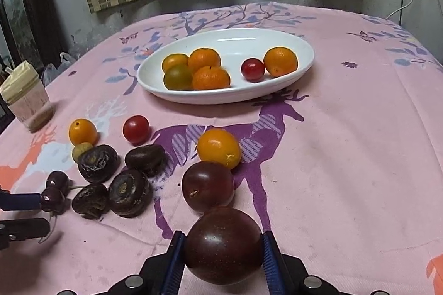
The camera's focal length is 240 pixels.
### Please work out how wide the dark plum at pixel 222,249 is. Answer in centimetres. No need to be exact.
4 cm

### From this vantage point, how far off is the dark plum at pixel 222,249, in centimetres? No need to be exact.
10 cm

